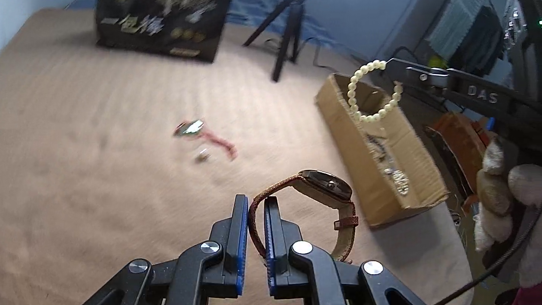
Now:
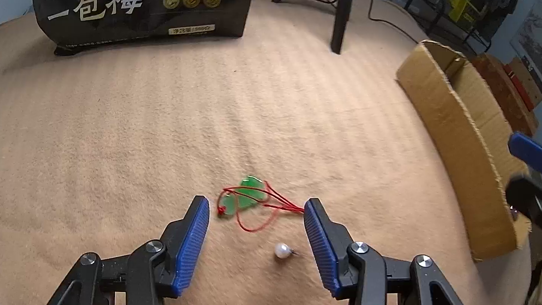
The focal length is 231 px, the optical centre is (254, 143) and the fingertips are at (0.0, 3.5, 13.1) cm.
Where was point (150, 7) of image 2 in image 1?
[163, 34]
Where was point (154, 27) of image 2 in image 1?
[163, 46]
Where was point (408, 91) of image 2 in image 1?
[322, 108]
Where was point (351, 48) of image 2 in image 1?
[287, 80]
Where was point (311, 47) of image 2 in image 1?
[256, 75]
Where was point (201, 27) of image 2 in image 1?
[190, 51]
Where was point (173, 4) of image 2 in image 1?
[177, 35]
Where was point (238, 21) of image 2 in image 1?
[211, 52]
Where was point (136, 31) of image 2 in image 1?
[152, 46]
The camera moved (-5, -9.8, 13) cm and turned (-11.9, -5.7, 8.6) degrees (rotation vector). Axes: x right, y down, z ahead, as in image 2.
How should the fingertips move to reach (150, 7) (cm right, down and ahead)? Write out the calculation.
In image 1: (163, 34)
Lens distortion: too large to triangulate
Depth by eye ~ 17.7 cm
Right of the camera ~ -10.0 cm
Down from the camera ~ -13.1 cm
Offset = (right, down, depth) - fingertips = (-10.0, -13.1, 17.7) - (0.0, 3.5, 13.1) = (-10.0, -16.6, 4.6) cm
Is that point where the fingertips would close? no
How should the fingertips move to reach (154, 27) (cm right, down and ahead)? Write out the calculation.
In image 1: (163, 46)
Lens distortion: large, but it mostly cancels out here
Without the rotation = (163, 46) rotated by (11.9, 5.7, -8.6) degrees = (162, 4)
Shift in y = 4 - 27 = -23 px
Pixels from centre = 4 - 143 = -139 px
Depth = (focal length * move down - pixels from centre * move ahead) / shift = (231 * (-9.8) - (-139) * 13) / (-23) = (-2263.8 - (-1807)) / (-23) = -456.8 / (-23) = 19.9 cm
Right of the camera ~ -10.3 cm
Down from the camera ~ -11.9 cm
Offset = (right, down, depth) - fingertips = (-10.3, -11.9, 19.9) - (0.0, 3.5, 13.1) = (-10.3, -15.4, 6.8) cm
Is that point where the fingertips would close? no
